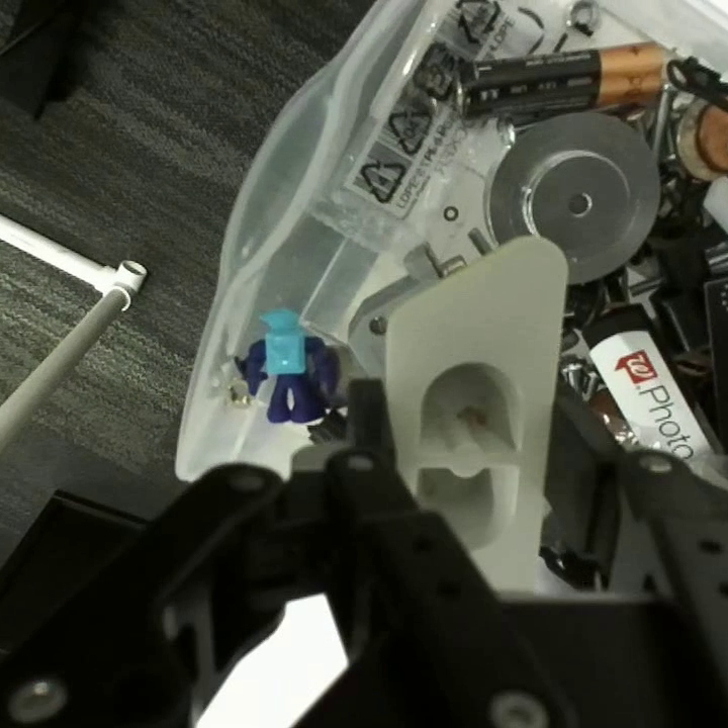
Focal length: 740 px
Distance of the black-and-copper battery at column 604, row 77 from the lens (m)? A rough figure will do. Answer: Roughly 0.18 m from the viewpoint.
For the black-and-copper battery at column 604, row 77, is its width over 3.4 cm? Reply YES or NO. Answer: NO
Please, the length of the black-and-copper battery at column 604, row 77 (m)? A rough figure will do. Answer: Approximately 0.05 m.
